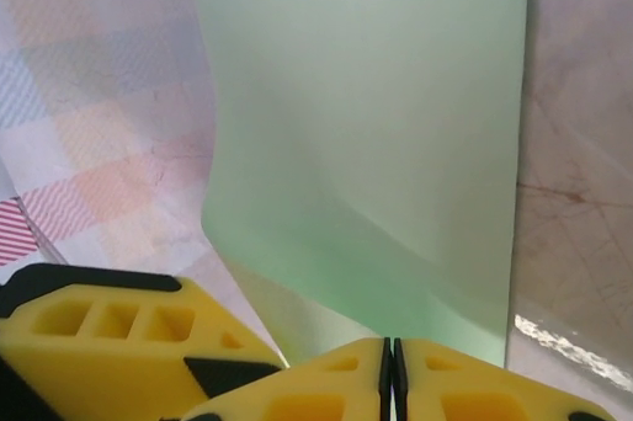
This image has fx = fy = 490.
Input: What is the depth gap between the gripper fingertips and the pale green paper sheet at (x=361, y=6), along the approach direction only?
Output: 2.6 cm
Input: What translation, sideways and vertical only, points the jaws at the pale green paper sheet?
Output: left: 0.6 cm; up: 6.2 cm
